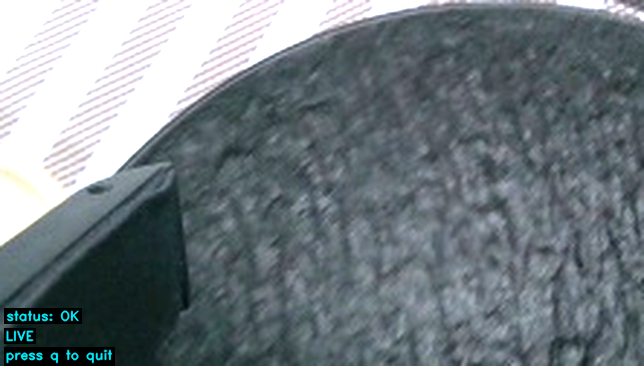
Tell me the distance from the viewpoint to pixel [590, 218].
134 mm
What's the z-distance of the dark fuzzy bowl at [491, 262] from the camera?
136 mm
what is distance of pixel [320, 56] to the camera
144 mm
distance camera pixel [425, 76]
142 mm
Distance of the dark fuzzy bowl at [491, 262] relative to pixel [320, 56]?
60 mm
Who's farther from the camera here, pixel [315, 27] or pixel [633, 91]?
pixel [315, 27]
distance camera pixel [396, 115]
143 mm
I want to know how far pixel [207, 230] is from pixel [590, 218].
84 mm
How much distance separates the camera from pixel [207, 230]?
142 mm
